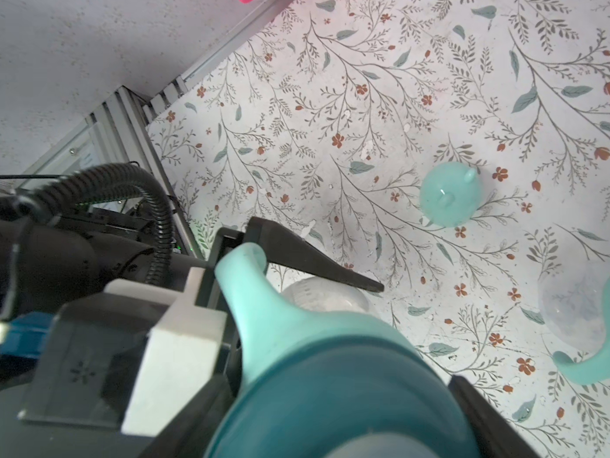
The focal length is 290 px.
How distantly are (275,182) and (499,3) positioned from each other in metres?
0.370

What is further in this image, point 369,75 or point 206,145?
point 206,145

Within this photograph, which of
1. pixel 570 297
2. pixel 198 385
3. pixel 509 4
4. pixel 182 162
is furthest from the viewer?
pixel 182 162

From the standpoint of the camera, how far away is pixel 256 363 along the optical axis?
84 millimetres

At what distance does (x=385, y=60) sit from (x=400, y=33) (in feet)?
0.139

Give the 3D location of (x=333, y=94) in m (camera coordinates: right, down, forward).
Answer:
(0.043, -0.179, 0.417)

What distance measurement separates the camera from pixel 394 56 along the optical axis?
0.395 meters

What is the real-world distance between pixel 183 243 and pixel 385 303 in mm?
301

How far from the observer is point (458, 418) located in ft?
0.229

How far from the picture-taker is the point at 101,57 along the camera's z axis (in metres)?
0.513

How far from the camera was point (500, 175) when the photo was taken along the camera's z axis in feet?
1.059

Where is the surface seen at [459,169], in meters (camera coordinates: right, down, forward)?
(0.165, -0.059, 0.295)

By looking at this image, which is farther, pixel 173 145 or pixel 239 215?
pixel 173 145

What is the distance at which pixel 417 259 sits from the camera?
34.1 cm

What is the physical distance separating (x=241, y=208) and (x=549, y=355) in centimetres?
40.8

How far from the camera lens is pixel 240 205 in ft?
1.434

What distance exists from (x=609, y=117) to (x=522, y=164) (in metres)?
0.104

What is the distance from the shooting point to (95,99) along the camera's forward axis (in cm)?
56.1

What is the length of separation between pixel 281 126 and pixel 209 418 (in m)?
0.396

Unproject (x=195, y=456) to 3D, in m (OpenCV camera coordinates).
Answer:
(-0.030, 0.059, 0.086)

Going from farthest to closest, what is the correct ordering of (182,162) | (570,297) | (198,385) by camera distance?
(182,162) > (570,297) > (198,385)

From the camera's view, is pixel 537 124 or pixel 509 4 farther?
pixel 509 4

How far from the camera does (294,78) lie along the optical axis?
0.444 m
